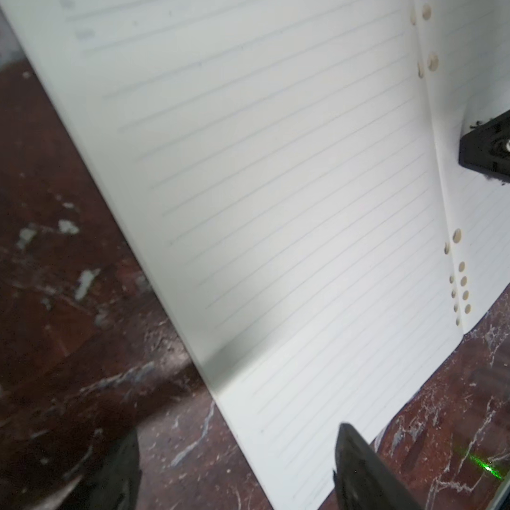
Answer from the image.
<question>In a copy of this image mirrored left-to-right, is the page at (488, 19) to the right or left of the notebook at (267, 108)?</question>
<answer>Left</answer>
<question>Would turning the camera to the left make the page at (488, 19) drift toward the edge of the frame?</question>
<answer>Yes</answer>
